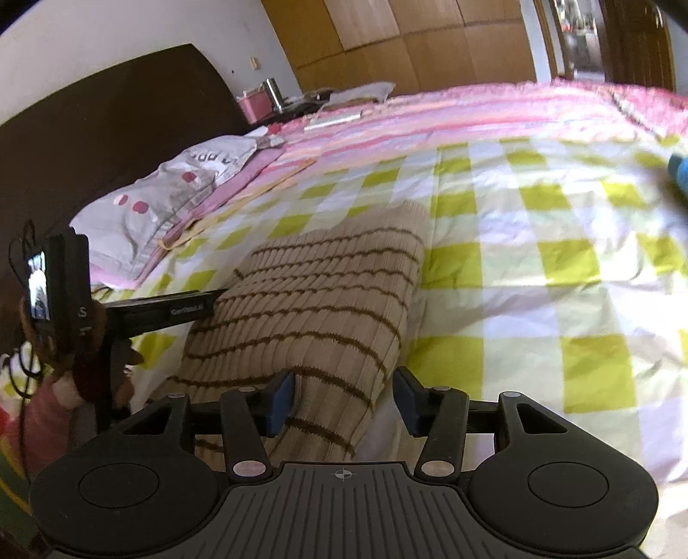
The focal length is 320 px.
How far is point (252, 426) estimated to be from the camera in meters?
0.073

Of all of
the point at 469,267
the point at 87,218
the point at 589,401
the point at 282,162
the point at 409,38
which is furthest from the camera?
the point at 409,38

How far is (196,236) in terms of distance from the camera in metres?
0.589

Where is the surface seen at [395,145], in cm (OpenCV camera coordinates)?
(10.6, -31.7, 61.3)

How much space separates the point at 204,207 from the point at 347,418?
2.283 ft

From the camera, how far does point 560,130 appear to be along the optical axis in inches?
17.52

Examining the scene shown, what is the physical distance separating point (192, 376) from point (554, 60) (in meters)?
3.033

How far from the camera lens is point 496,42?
4.667 ft

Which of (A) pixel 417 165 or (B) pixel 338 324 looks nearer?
(B) pixel 338 324

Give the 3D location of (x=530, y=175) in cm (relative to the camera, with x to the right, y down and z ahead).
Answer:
(23.9, -15.6, 34.2)

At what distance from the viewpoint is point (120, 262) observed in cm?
52.0

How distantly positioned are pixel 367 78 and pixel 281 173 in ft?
5.556

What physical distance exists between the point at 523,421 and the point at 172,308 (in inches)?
8.80

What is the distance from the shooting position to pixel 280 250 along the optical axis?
0.315 metres

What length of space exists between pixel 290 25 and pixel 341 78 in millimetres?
593

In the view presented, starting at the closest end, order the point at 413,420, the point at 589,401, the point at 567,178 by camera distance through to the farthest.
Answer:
1. the point at 413,420
2. the point at 589,401
3. the point at 567,178

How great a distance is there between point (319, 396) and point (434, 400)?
0.258 ft

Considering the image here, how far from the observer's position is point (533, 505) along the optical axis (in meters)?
0.040

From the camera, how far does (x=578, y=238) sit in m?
0.243

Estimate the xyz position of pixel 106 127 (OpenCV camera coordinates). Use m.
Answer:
(-0.820, -0.585, 0.761)

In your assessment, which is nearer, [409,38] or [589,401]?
[589,401]

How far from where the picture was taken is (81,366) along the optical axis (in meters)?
0.145

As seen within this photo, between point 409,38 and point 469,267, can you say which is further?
point 409,38
